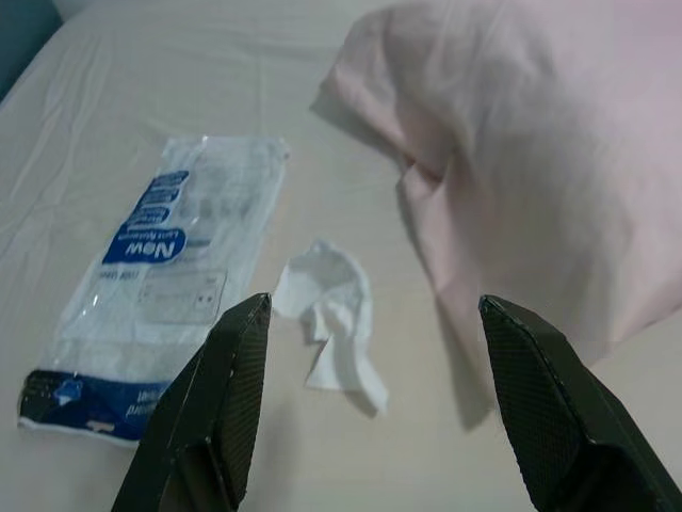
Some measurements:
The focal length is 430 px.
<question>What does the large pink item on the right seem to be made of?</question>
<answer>Soft fabric</answer>
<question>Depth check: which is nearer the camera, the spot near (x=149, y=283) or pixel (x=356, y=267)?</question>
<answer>pixel (x=356, y=267)</answer>
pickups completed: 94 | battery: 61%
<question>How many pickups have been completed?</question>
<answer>94 pickups have been completed.</answer>
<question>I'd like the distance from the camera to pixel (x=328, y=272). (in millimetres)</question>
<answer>349</answer>
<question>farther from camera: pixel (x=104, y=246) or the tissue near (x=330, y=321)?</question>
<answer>pixel (x=104, y=246)</answer>
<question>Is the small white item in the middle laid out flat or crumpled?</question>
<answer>Crumpled</answer>
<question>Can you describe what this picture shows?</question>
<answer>Two dark gripper fingers reach over a pale surface with a white and blue plastic packet, a small white piece of tissue and a pink cloth on it.</answer>
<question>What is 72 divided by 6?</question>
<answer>72 divided by 6 is 12.</answer>
